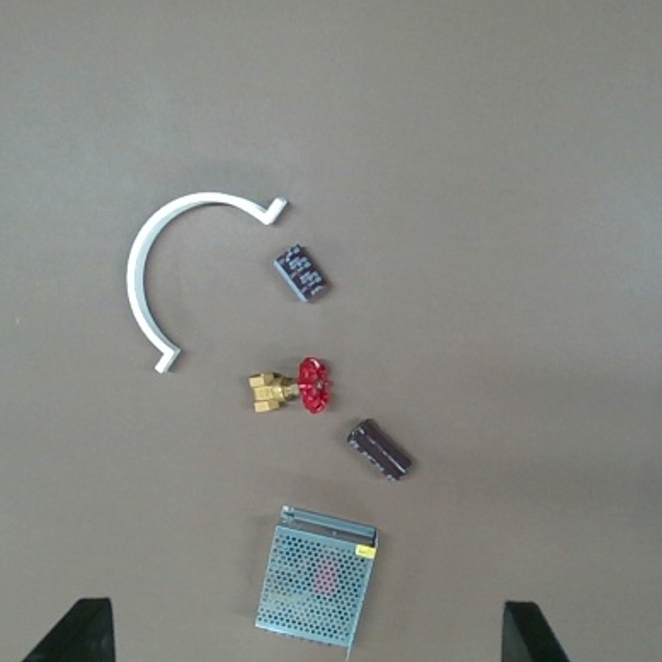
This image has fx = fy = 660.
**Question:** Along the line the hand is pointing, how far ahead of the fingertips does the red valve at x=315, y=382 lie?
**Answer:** ~45 centimeters

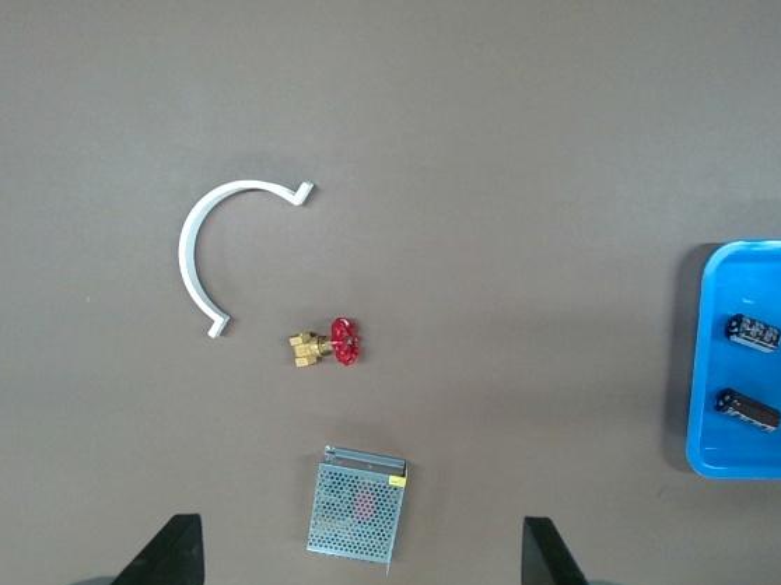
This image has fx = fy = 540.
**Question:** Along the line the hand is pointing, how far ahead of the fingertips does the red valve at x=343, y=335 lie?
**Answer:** ~42 centimeters

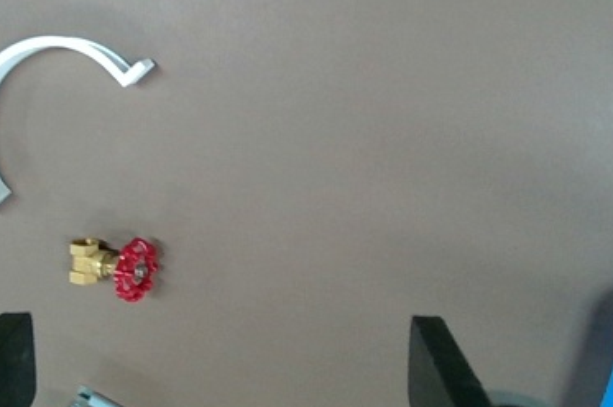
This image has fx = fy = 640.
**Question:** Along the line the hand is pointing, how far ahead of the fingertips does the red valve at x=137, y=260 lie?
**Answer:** ~34 centimeters

